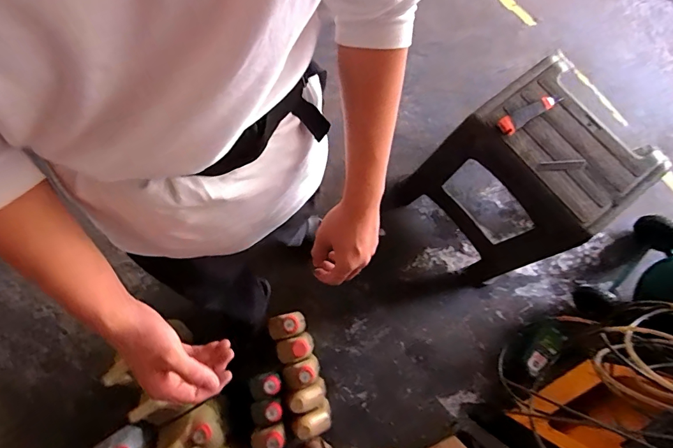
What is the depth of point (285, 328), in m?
1.174
